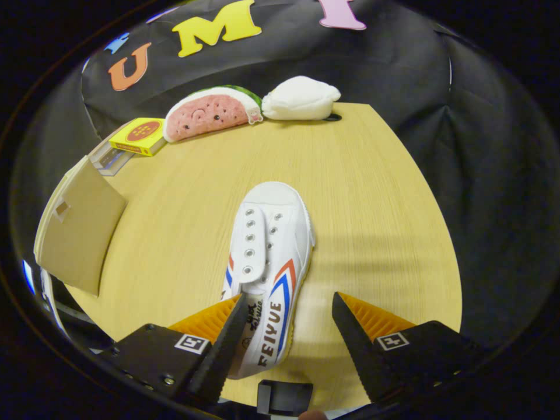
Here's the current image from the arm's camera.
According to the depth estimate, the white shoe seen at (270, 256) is 16.1 cm from the camera.
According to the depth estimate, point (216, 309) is 10.9 cm from the camera.
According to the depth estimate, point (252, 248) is 15.9 cm from the camera.
